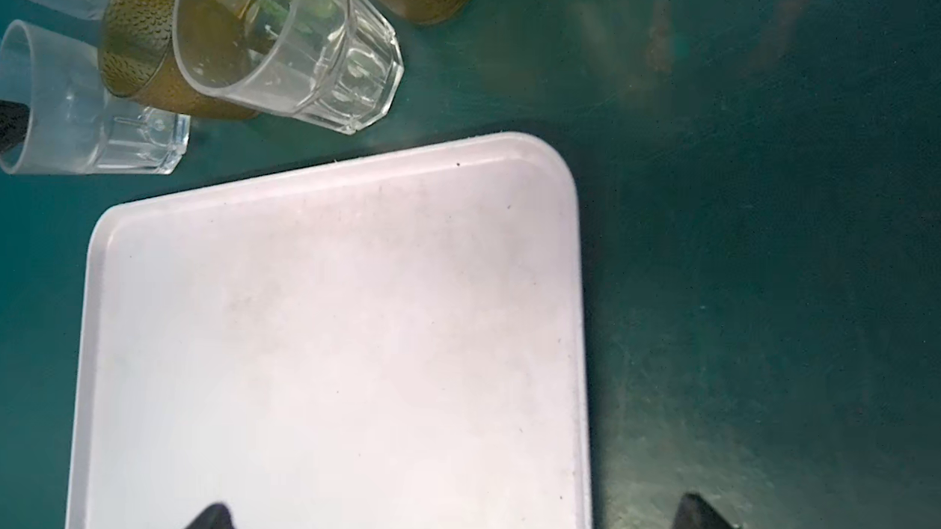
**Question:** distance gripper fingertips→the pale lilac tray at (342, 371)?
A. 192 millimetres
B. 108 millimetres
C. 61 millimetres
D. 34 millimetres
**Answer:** A. 192 millimetres

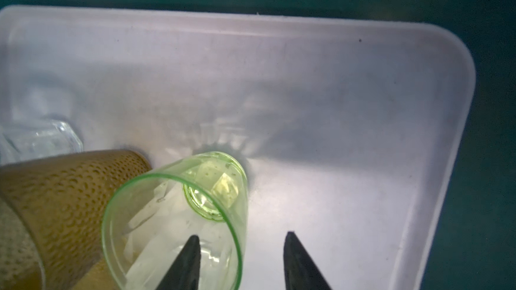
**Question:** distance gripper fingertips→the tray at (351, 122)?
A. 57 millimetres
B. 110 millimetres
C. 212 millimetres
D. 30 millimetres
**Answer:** B. 110 millimetres

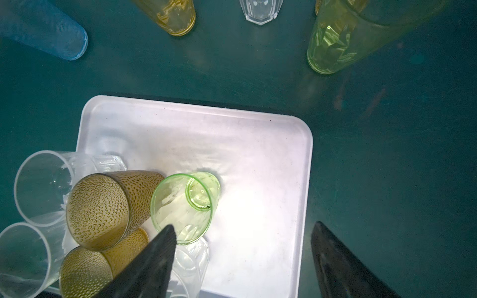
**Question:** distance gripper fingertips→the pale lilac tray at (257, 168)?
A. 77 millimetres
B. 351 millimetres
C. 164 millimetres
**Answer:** C. 164 millimetres

